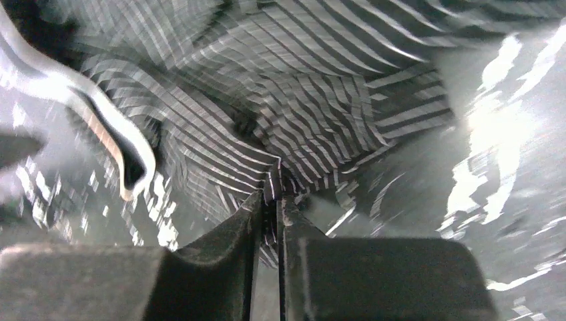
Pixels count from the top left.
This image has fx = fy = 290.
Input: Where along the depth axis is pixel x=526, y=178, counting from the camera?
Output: Roughly 112 mm.
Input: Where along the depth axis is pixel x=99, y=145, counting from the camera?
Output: Roughly 224 mm.
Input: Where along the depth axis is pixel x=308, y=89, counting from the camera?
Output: Roughly 132 mm.
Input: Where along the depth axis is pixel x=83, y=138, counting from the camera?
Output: Roughly 229 mm.
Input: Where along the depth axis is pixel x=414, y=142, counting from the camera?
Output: Roughly 123 mm.
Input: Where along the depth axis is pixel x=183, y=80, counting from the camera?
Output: Roughly 160 mm.
